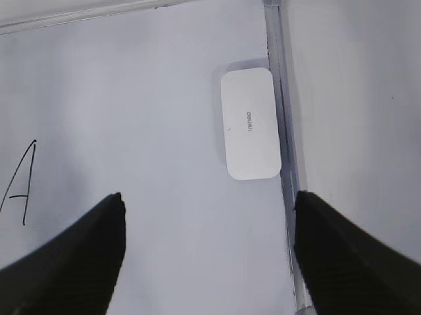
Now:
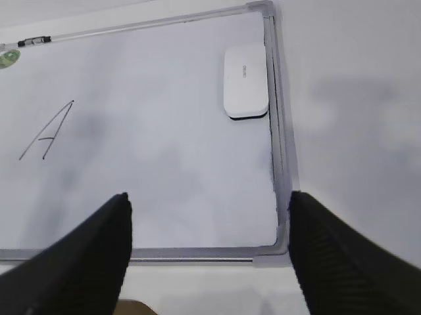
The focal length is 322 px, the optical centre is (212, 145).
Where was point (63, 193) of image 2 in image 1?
hidden
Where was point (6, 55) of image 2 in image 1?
out of view
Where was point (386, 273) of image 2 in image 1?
on the gripper
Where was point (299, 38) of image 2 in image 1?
[313, 49]
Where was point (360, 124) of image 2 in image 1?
[385, 186]
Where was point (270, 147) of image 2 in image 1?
[283, 216]
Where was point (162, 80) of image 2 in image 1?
[143, 112]
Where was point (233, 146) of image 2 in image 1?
[241, 213]
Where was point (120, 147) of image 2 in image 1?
hidden
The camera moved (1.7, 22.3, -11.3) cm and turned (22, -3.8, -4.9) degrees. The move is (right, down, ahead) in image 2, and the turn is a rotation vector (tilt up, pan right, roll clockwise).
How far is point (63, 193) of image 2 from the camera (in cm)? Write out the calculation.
Same point in image 1: hidden, so can't triangulate
Depth ≈ 45.6 cm
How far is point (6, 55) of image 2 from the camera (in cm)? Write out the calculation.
Same point in image 1: out of view, so can't triangulate
Depth ≈ 66.1 cm
